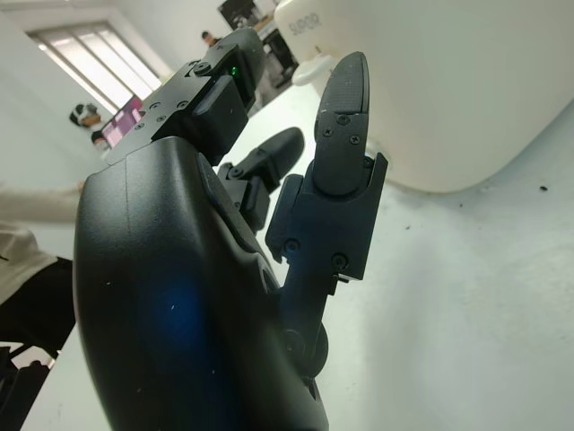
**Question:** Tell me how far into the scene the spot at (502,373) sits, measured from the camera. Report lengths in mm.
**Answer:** 108 mm

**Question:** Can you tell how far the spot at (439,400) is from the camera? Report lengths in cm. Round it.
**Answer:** 12 cm

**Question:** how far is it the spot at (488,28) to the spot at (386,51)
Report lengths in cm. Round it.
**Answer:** 5 cm

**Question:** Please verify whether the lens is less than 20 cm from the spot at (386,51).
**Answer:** Yes

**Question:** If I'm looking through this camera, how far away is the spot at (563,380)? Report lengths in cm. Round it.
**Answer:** 9 cm

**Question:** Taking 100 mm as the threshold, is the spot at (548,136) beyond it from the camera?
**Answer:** Yes

